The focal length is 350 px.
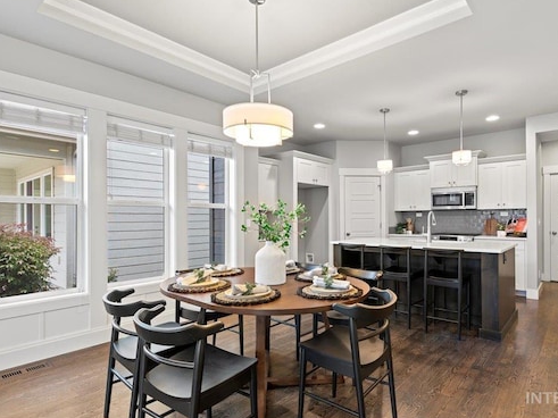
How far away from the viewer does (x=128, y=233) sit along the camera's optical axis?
3.90 metres

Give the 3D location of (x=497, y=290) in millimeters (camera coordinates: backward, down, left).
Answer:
(-3366, 831, -2230)

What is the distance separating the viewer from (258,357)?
213 centimetres

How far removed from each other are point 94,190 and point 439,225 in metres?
5.93

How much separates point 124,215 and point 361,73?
2956mm

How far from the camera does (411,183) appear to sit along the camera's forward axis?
22.1 ft

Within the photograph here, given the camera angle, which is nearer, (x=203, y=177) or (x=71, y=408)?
(x=71, y=408)

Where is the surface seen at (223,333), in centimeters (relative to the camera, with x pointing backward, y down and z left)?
(-372, 133, 59)

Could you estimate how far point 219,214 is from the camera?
476 centimetres

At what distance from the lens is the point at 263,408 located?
2038 mm

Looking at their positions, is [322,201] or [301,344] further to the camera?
[322,201]

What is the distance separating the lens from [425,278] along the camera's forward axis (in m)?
3.68

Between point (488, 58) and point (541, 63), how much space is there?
588 millimetres

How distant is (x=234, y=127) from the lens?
2.52 m

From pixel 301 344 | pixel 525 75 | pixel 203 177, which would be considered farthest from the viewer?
pixel 203 177

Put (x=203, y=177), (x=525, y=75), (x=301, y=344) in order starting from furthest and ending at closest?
(x=203, y=177)
(x=525, y=75)
(x=301, y=344)

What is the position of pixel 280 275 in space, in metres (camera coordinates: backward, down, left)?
(-2.48, 0.48, -0.01)

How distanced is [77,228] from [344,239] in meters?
4.39

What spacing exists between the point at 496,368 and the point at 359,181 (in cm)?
436

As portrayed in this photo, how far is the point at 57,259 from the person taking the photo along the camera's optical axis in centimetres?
343

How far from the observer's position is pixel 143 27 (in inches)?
126

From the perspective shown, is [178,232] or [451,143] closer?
[178,232]

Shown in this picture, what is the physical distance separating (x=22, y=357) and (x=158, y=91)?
2903 millimetres
